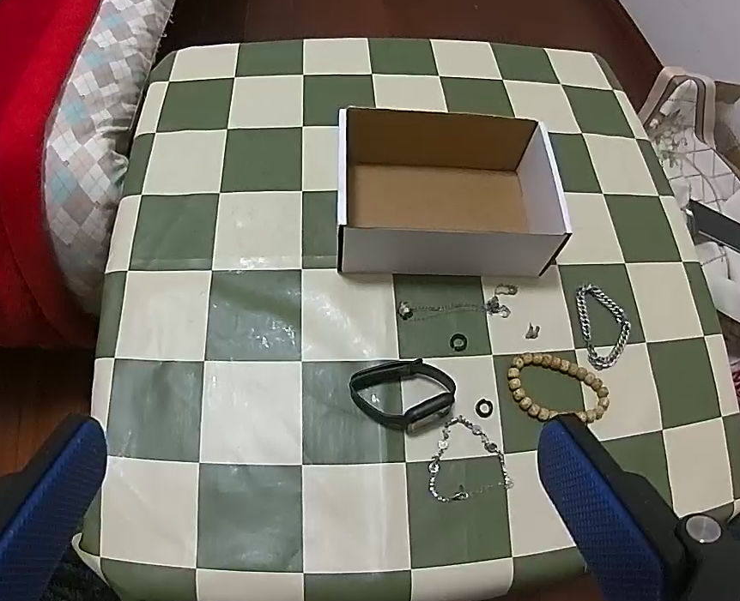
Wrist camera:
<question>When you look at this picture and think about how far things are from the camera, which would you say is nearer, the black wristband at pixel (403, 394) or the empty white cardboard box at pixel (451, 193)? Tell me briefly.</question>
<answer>It's the black wristband.</answer>
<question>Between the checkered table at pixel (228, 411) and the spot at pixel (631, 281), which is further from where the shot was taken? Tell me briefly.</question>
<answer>The spot at pixel (631, 281), it's more distant.</answer>
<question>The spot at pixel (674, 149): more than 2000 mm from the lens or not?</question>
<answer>no</answer>
